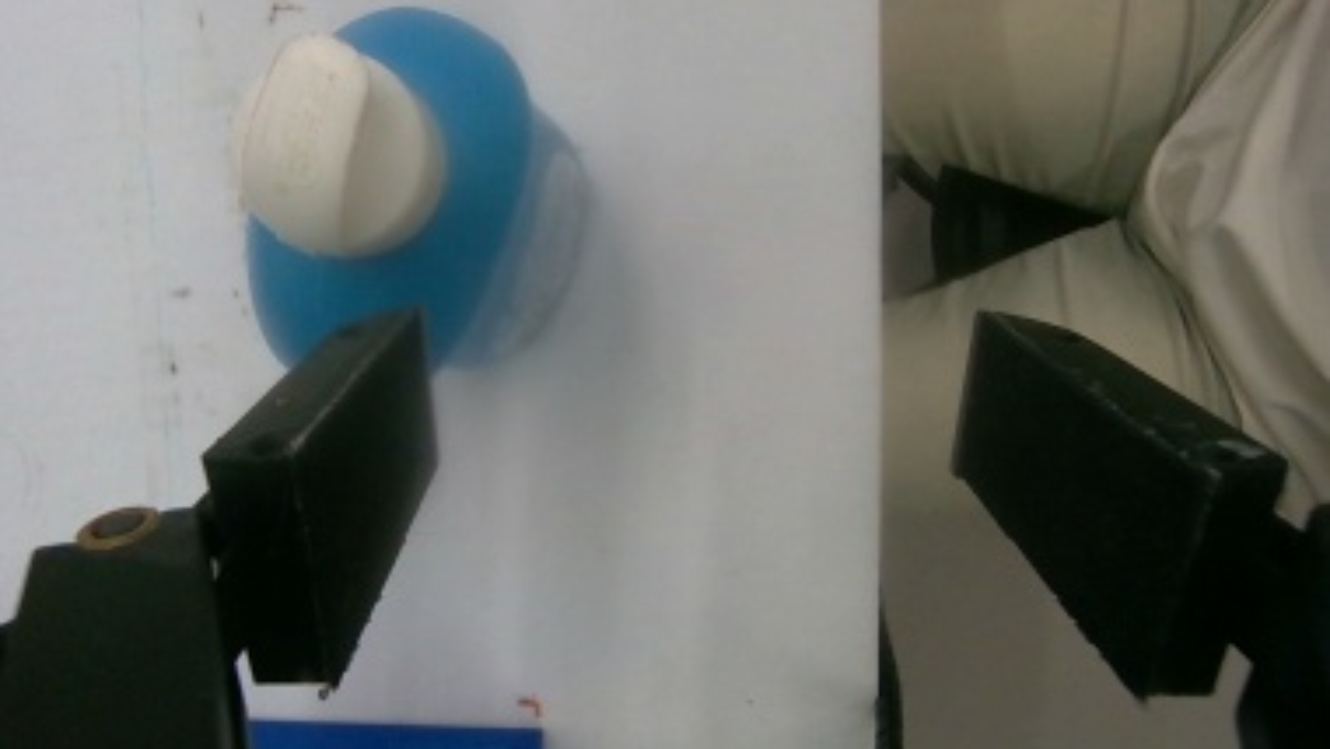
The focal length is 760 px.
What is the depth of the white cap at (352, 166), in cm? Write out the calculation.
Actual span ~ 3.3 cm
Edges: (249, 97), (426, 216)
Apparent span = sqrt((426 - 249)**2 + (216 - 97)**2) = 213 px
Depth = focal length * actual span / apparent span = 760 * 3.3 / 213 = 11.8 cm
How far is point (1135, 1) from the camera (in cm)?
40.3
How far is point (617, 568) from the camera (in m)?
0.314
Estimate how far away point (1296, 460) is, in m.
0.392
